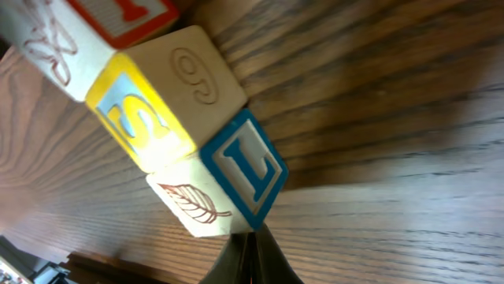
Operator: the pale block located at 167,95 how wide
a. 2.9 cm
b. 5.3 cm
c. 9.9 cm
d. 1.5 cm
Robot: a
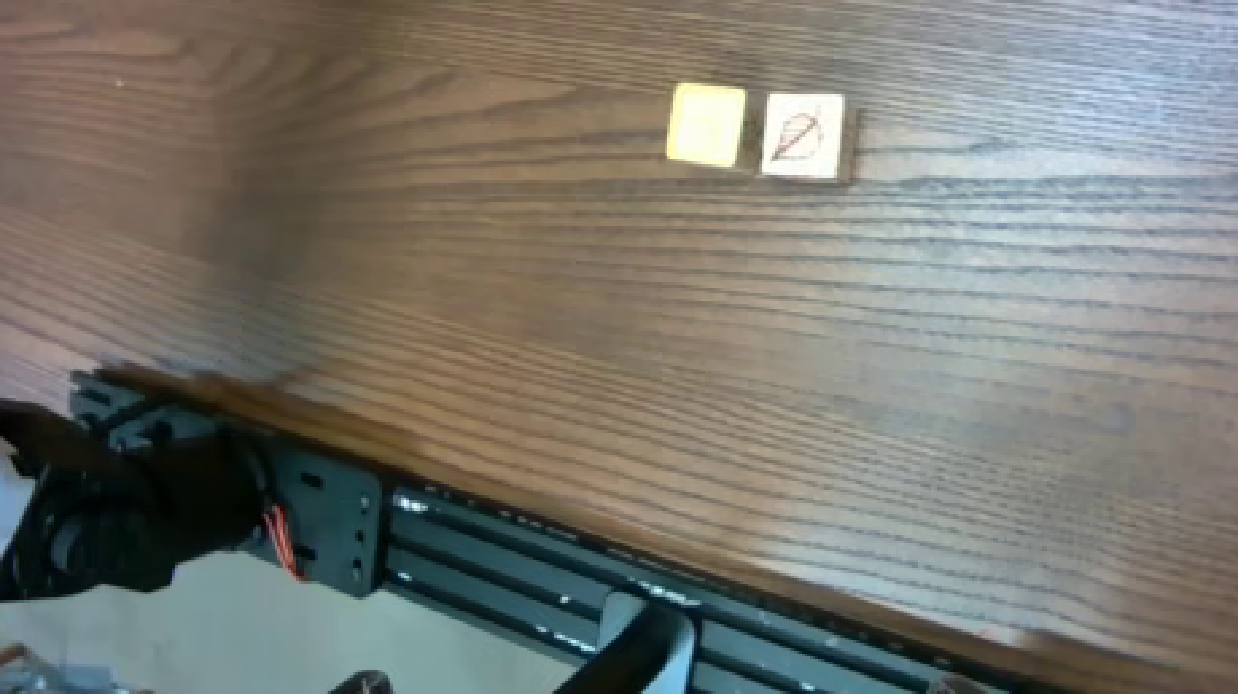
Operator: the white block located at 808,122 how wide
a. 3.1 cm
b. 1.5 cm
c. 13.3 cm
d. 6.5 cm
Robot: a
